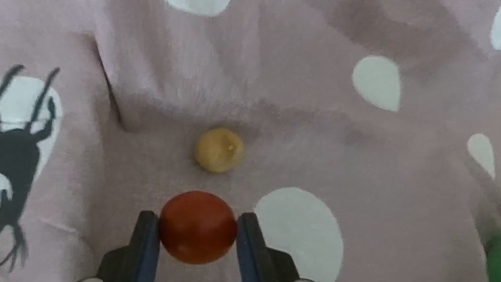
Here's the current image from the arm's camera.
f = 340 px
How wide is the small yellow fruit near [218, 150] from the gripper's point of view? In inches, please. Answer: 1.0
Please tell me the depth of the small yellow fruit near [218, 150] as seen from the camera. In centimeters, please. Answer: 18.7
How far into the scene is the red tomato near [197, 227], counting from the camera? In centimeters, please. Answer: 11.3
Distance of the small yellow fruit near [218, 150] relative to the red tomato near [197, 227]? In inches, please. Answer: 3.1
